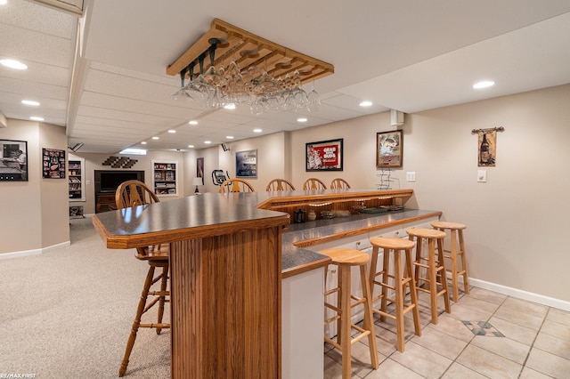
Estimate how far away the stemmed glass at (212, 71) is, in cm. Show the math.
Edge pixels: (214, 38), (214, 86)
Actual span ≈ 29.2 cm
Apparent span = 86 − 38 = 48 px
Focal length ≈ 260 px
Distance = focal length × actual span ÷ apparent span = 260 × 29.2 ÷ 48 = 158.2 cm
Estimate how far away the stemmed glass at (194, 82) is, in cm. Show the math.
Edge pixels: (191, 65), (193, 99)
Actual span ≈ 23.4 cm
Apparent span = √((193 − 191)² + (99 − 65)²) = 34 px
Distance = focal length × actual span ÷ apparent span = 260 × 23.4 ÷ 34 = 178.9 cm
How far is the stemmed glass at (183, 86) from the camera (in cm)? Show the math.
Edge pixels: (185, 67), (185, 99)
Actual span ≈ 22.1 cm
Apparent span = 99 − 67 = 32 px
Distance = focal length × actual span ÷ apparent span = 260 × 22.1 ÷ 32 = 179.6 cm
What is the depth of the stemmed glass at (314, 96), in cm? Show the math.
Edge pixels: (313, 81), (314, 109)
Actual span ≈ 23.7 cm
Apparent span = √((314 − 313)² + (109 − 81)²) = 28 px
Distance = focal length × actual span ÷ apparent span = 260 × 23.7 ÷ 28 = 220.1 cm
